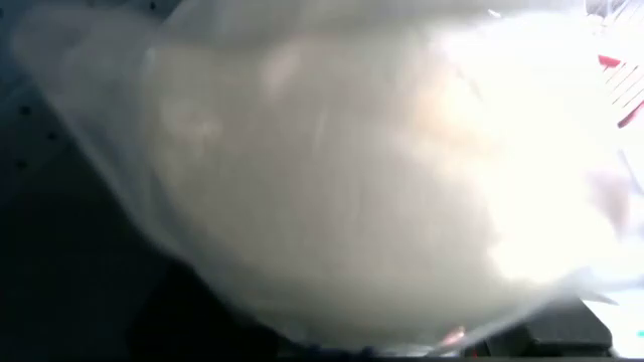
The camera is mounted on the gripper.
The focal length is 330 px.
Give me the range from the camera to the spot at pixel (50, 166).
[a] 16 inches
[b] 28 inches
[c] 9 inches
[d] 5 inches
c
Looking at this photo, what's the depth of the spot at pixel (28, 259)?
[a] 8 inches
[b] 13 inches
a
For this image, determine the depth of the spot at pixel (25, 205).
[a] 4 inches
[b] 8 inches
b
